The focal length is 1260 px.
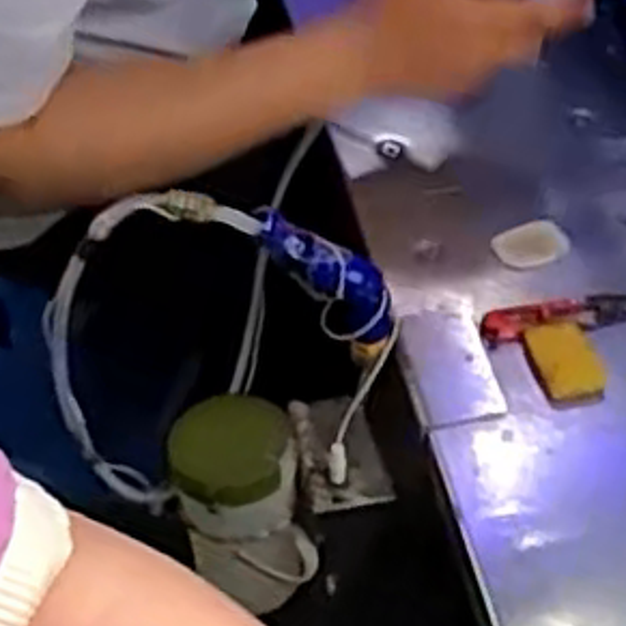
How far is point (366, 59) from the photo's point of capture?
0.775 m

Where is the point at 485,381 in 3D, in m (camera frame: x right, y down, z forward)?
(0.100, 0.040, 0.727)

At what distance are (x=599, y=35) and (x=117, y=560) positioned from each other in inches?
26.63

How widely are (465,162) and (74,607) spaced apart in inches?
21.69

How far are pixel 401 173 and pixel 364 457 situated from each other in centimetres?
20.6

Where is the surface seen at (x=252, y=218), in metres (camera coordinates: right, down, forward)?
(-0.030, -0.048, 0.650)

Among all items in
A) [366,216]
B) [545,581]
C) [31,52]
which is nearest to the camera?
[545,581]

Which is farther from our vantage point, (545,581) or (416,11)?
(416,11)

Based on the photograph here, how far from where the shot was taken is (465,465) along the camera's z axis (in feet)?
2.254

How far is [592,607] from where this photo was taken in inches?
24.61

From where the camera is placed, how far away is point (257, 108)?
2.618ft

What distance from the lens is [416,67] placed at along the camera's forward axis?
77.8cm

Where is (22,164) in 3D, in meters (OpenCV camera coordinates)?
(-0.179, -0.092, 0.796)

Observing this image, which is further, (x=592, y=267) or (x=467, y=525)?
(x=592, y=267)

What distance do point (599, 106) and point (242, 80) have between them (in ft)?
0.891

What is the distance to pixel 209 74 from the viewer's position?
0.786 meters

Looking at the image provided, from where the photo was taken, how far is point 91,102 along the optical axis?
792 mm

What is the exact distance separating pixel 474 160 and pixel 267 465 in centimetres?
27.1

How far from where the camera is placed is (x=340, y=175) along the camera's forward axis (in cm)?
84.5

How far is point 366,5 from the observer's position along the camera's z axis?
772 mm

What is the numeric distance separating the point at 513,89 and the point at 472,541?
37.5 centimetres

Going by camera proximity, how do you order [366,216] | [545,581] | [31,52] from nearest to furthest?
[545,581], [31,52], [366,216]
